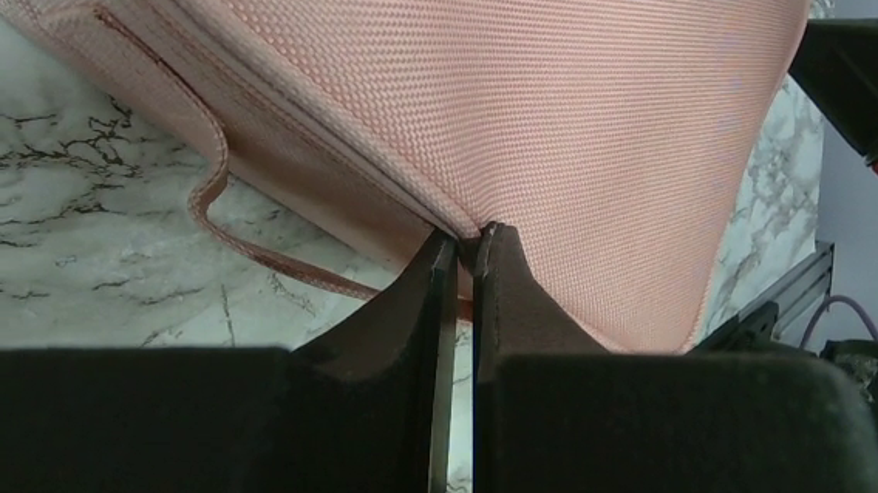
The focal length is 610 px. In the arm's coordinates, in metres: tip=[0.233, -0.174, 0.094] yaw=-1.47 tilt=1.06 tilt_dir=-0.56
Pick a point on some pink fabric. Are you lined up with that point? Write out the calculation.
Pink fabric: at (517, 2)
Where the gripper would land if it went straight down: (298, 200)
Error right in the image ≈ 0.010 m
Error up in the image ≈ 0.057 m
Image right, in the arm's axes = (cos(yaw), sin(yaw)) = (cos(-1.47), sin(-1.47)) = (0.101, -0.995)
Image up, in the arm's axes = (-sin(yaw), cos(yaw)) = (0.995, 0.101)
Move = error right · image right + error up · image up = 0.010 · (0.101, -0.995) + 0.057 · (0.995, 0.101) = (0.058, -0.004) m
New position = tip + move = (0.233, -0.174) + (0.058, -0.004) = (0.291, -0.178) m
Length of the move = √(0.058² + (-0.004)²) = 0.058 m
Lined up (within 0.02 m)? 0.058 ≥ 0.02, so no
